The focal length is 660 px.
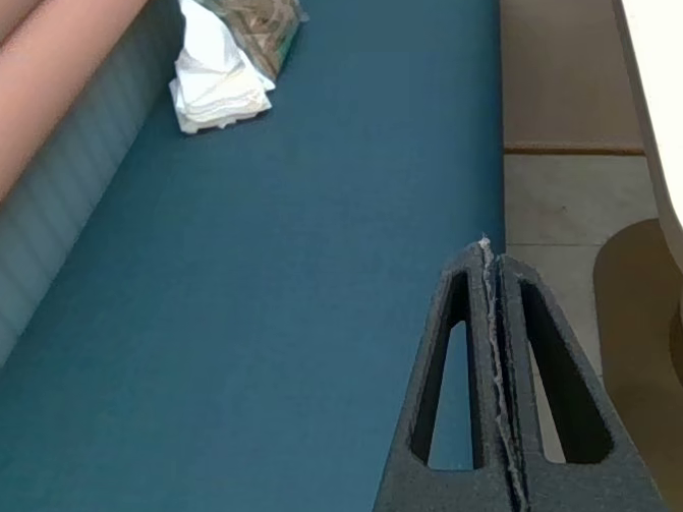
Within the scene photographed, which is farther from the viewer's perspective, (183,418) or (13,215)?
(13,215)

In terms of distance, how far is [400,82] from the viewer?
102.7cm

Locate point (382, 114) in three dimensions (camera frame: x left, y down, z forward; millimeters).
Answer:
(-63, -204, 976)

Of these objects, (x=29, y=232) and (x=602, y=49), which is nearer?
(x=29, y=232)

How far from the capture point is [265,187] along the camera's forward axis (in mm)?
896

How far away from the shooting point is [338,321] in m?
0.714

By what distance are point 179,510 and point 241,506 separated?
57 millimetres

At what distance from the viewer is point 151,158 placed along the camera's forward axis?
98.5 cm

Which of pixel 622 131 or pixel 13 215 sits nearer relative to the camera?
pixel 13 215

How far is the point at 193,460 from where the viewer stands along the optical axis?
629 mm

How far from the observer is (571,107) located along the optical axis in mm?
1504

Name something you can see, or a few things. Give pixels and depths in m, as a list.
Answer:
- blue bench seat (232, 330): 0.731 m

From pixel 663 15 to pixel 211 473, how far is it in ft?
1.781

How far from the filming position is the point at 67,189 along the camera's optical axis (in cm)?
88.7

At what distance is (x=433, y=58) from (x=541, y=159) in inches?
24.04

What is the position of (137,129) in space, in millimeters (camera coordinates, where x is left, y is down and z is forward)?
(293, -184, 1032)

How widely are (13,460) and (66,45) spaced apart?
0.462 metres

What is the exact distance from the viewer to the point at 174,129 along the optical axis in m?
1.027
